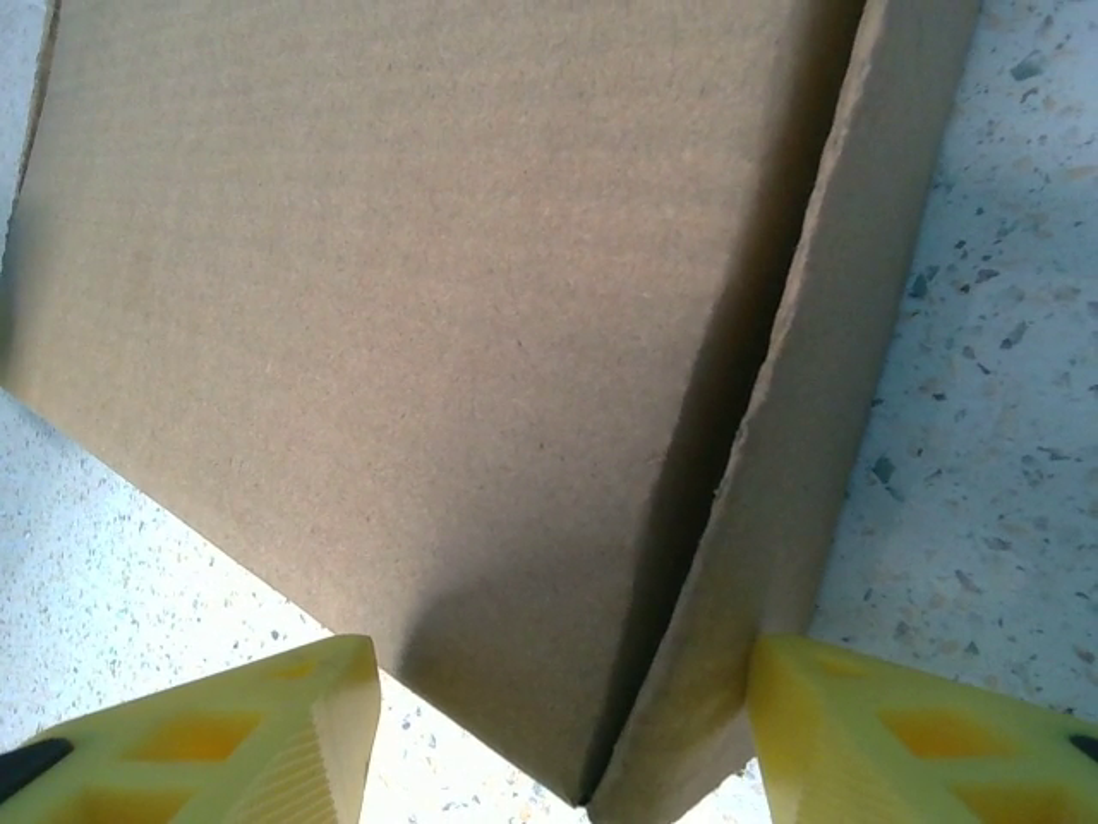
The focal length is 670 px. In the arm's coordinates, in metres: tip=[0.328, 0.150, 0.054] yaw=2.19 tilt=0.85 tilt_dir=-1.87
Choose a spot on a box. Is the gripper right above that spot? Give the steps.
Box: pixel (482, 309)
Spot straight below the gripper: (561, 668)
Error right in the picture ≈ -0.005 m
Error up in the picture ≈ 0.049 m
Picture right, in the arm's axes = (cos(yaw), sin(yaw)) = (cos(2.19), sin(2.19)) = (-0.580, 0.814)
Picture up, in the arm's axes = (-sin(yaw), cos(yaw)) = (-0.814, -0.580)
Move = error right × picture right + error up × picture up = -0.005 × (-0.580, 0.814) + 0.049 × (-0.814, -0.580) = (-0.037, -0.032) m
Goal = tip + move = (0.328, 0.150) + (-0.037, -0.032) = (0.291, 0.118) m
Distance to move = √((-0.037)² + (-0.032)²) = 0.049 m
Lined up (within 0.02 m)? 0.049 ≥ 0.02, so no
